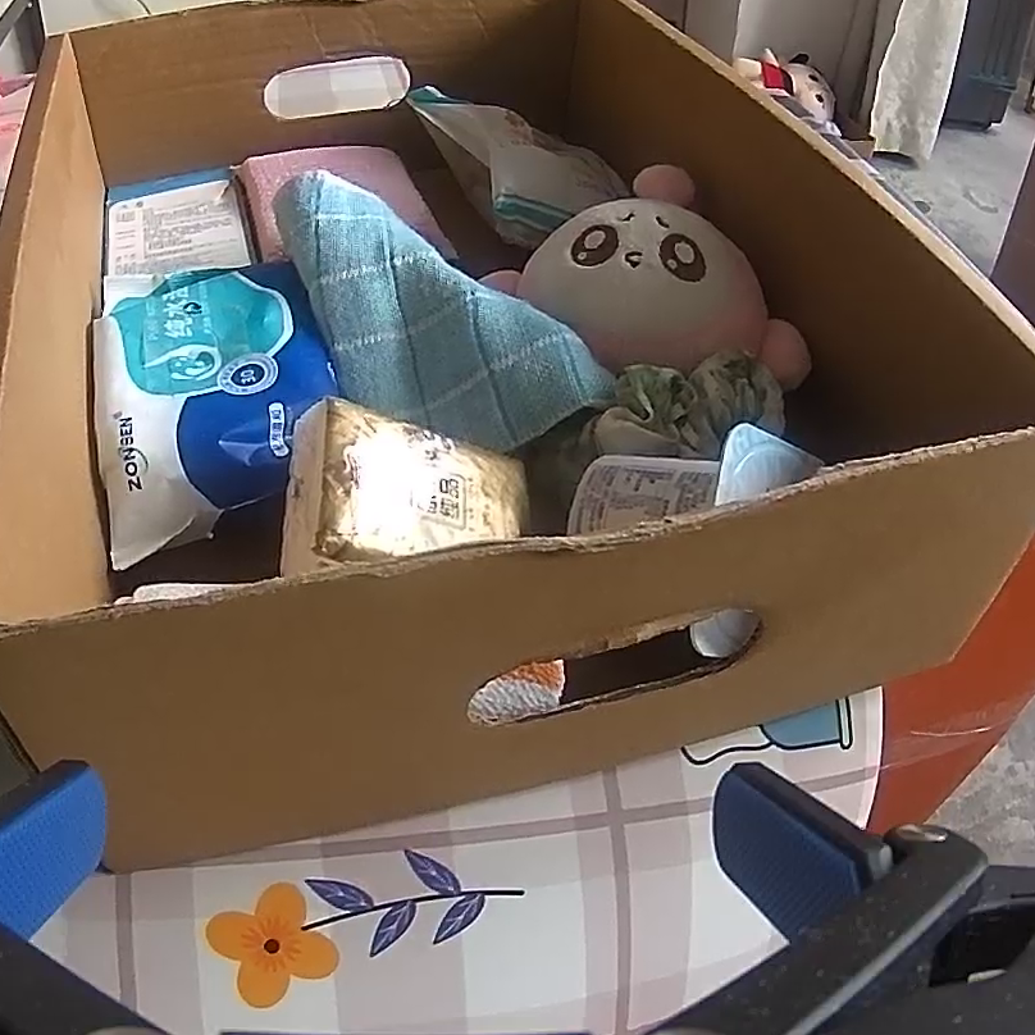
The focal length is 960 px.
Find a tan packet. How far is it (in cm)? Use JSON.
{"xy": [406, 505], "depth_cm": 28.3}
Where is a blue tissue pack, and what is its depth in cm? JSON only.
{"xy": [201, 409], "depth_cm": 31.8}
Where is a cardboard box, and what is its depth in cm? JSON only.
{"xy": [291, 691], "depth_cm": 20.8}
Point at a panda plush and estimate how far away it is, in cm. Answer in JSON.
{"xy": [650, 274], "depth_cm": 33.1}
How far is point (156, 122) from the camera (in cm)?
46.0
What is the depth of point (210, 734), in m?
0.214
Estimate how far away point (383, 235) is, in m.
0.357
